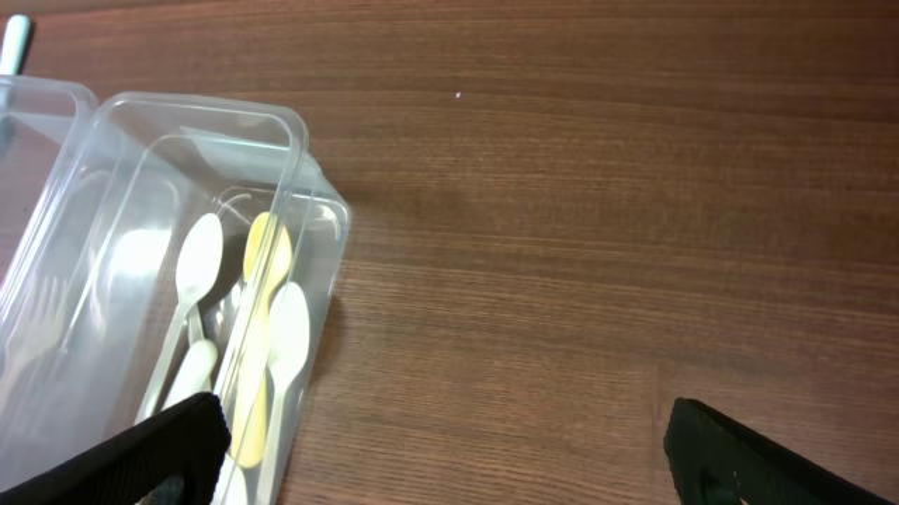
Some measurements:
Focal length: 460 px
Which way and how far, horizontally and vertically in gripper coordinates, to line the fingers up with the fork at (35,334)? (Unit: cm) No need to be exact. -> 23 cm to the left, then 8 cm down.
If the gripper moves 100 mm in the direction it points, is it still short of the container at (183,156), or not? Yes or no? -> Yes.
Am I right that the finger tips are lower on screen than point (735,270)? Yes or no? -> Yes.
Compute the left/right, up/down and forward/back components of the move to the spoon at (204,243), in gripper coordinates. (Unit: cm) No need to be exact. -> 16 cm to the left, then 5 cm down, then 21 cm forward.
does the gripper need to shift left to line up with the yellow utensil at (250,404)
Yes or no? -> Yes.
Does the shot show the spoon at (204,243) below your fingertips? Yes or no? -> No.
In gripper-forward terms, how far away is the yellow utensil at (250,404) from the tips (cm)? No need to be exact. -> 14 cm.
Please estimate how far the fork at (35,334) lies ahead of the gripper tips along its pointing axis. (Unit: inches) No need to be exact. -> 5 in.
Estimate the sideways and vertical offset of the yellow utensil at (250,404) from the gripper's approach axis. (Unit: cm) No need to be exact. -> 12 cm to the left, then 13 cm down.
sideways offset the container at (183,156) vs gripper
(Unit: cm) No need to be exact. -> 17 cm to the left.
